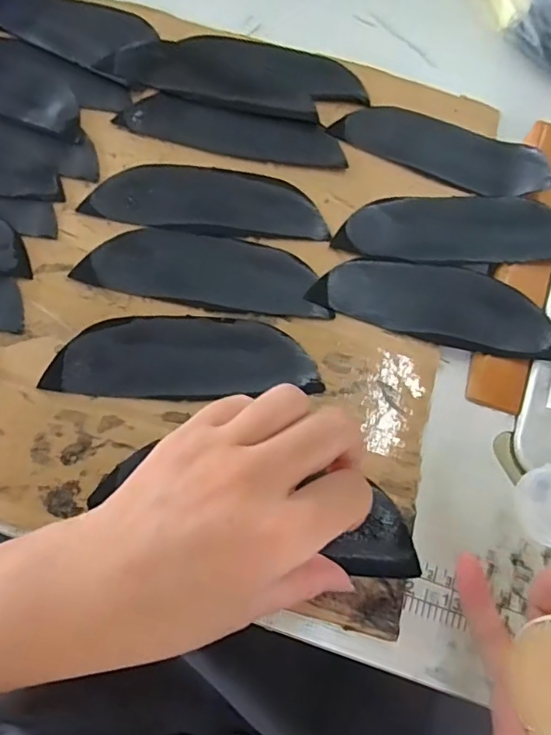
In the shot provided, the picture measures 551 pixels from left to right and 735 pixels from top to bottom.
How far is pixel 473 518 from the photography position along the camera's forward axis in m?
0.29

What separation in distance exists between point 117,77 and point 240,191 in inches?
4.71

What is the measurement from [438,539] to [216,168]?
0.26 metres

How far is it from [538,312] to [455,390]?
2.77 inches

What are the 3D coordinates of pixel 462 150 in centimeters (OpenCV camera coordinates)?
(12.2, -14.2, 35.3)

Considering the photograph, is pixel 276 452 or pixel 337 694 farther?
pixel 337 694

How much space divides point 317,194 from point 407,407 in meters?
0.15

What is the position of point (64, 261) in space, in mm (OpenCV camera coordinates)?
(-124, -62, 319)

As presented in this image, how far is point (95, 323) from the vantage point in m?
0.30

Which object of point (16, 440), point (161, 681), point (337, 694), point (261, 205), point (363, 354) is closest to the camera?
point (16, 440)

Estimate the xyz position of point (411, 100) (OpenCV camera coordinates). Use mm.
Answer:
(95, -186, 379)

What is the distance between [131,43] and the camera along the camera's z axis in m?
0.38

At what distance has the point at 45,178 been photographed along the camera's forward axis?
1.101 feet

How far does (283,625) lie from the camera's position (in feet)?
0.87

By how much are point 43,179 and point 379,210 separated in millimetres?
209

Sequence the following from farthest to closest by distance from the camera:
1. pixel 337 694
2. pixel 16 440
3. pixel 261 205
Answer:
1. pixel 337 694
2. pixel 261 205
3. pixel 16 440

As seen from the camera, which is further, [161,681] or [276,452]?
[161,681]

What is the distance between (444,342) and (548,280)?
0.250 ft

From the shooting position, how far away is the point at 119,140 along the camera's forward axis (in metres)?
0.35

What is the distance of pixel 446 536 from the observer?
0.935 ft

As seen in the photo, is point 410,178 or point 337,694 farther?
point 337,694

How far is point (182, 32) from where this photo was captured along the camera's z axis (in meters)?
0.39

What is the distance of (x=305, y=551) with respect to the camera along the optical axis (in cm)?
18.4
